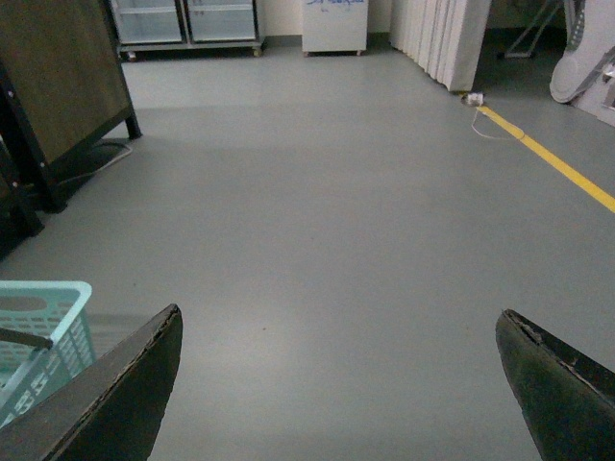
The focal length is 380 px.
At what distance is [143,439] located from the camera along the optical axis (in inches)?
3.19

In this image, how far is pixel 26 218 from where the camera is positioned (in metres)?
1.086

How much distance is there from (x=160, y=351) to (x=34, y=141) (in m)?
1.297

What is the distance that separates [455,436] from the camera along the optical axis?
1.973 feet

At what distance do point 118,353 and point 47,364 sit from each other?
585mm

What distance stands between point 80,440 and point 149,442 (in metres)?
0.025

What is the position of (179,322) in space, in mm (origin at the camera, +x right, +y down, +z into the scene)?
(-33, 22, 97)

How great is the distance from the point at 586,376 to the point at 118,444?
9.1cm

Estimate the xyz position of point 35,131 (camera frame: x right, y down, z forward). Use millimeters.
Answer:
(-791, -301, 1097)

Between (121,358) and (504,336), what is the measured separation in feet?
0.294

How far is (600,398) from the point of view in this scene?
0.069 metres

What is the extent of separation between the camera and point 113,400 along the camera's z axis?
7.0 cm

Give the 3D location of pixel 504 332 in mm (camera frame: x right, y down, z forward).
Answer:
(50, 25, 96)

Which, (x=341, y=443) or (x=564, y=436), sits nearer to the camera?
(x=564, y=436)

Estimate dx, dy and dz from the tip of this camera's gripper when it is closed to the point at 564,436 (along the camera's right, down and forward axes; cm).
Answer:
(4.4, 1.9, -2.3)

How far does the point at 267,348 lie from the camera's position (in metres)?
0.763

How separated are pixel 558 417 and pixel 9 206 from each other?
51.57 inches

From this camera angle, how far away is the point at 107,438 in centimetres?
6.8

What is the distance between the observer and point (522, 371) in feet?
0.291

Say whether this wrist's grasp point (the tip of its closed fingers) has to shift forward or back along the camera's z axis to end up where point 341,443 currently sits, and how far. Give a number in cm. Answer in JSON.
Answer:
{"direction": "forward", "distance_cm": 50.4}

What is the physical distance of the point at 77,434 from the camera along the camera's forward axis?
0.061 metres
